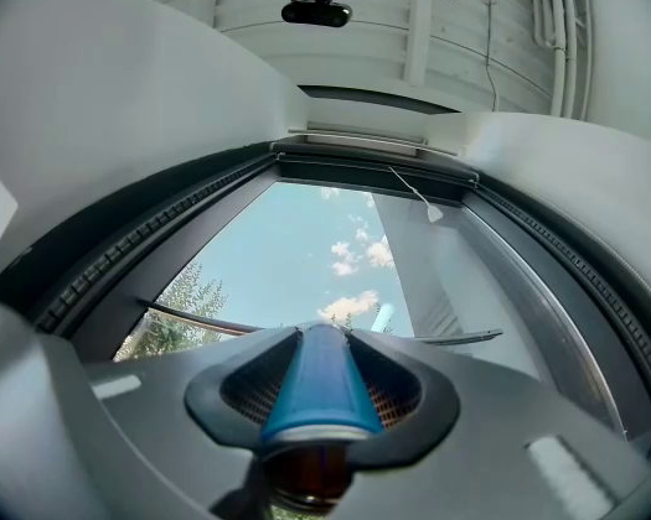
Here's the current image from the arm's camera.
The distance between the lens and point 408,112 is 90.3 cm.
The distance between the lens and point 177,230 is 20.3 cm.
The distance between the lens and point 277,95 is 47.9 cm.
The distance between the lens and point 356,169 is 49.9 cm.
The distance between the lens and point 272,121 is 50.0 cm.
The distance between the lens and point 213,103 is 24.2 cm.
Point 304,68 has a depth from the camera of 96.7 cm.
